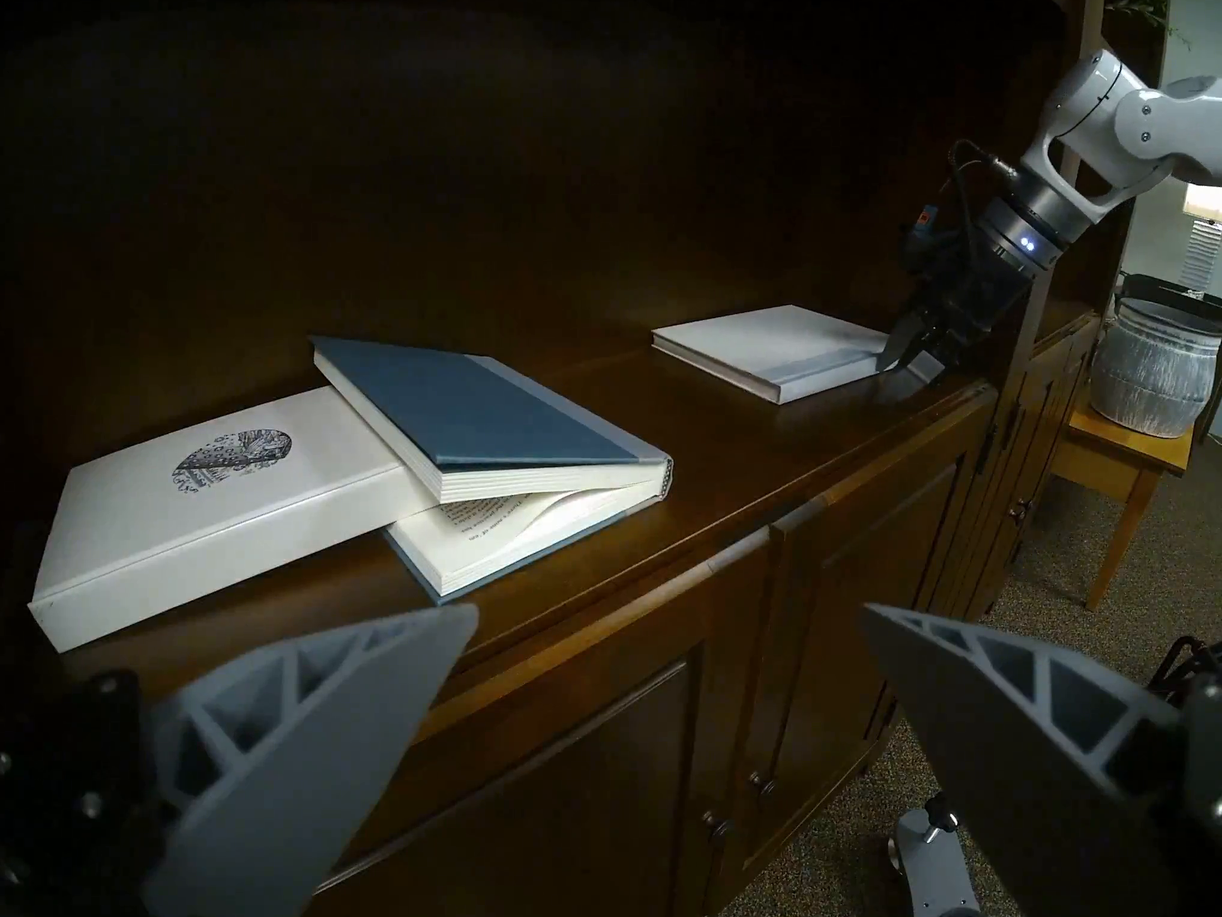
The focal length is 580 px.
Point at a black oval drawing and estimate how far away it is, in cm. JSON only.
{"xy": [248, 451], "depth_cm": 33.5}
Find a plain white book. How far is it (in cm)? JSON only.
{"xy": [787, 352], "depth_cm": 60.5}
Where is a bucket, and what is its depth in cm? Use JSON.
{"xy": [1155, 364], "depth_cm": 116.9}
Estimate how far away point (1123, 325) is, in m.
1.229
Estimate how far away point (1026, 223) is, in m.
0.426
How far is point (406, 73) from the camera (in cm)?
38.6
